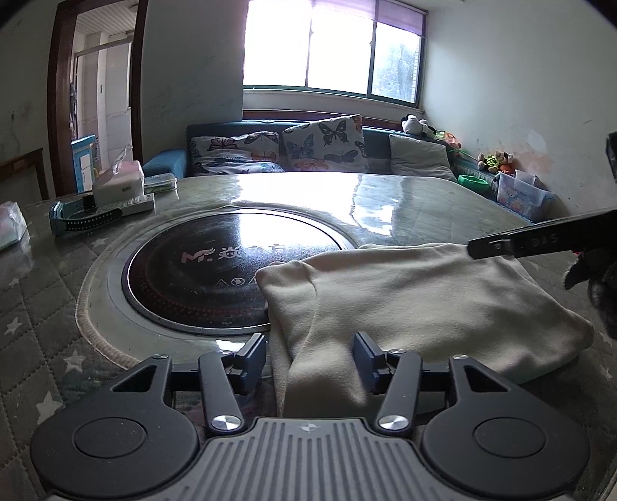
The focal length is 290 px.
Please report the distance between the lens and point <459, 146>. Estimated at 2.32 m.
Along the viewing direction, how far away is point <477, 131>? 2.13 m, roughly.
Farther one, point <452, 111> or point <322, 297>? Point <452, 111>, it's more distant.
